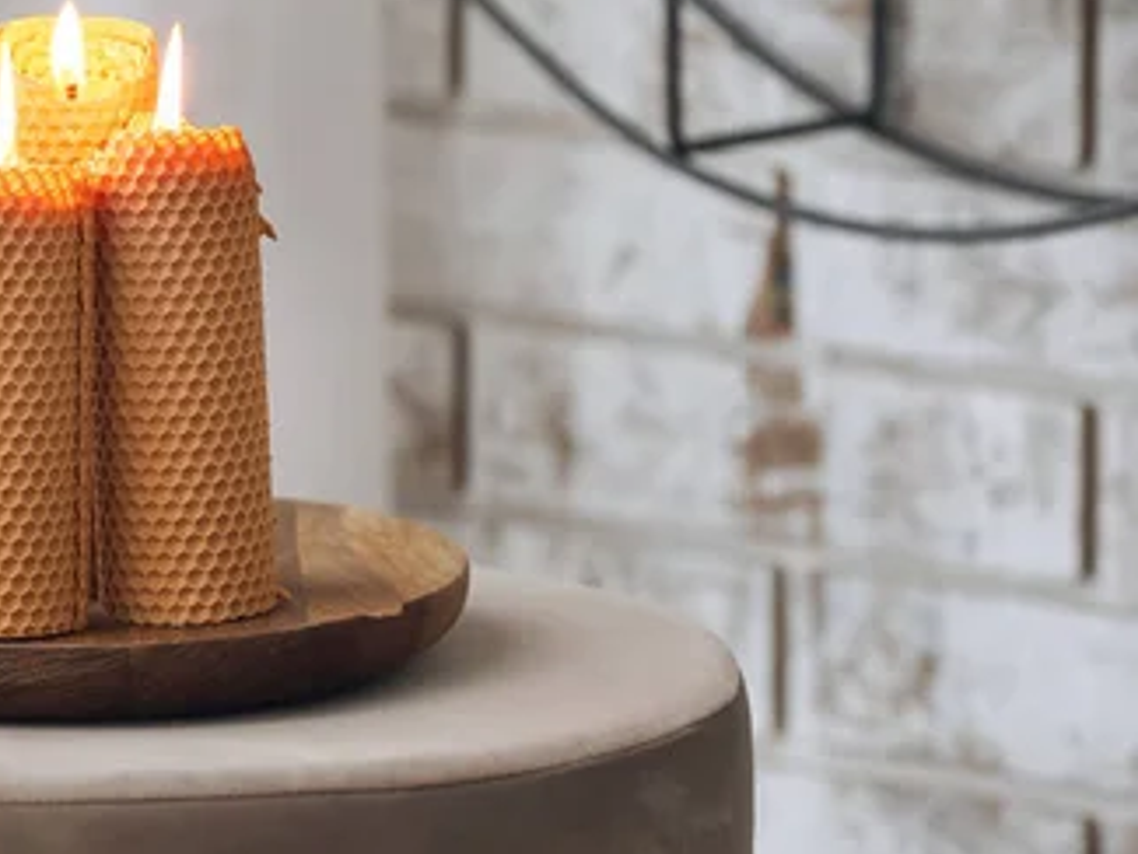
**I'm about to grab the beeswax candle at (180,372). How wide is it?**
Approximately 0.05m

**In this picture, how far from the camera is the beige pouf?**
Approximately 1.39m

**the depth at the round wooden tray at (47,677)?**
Approximately 1.45m

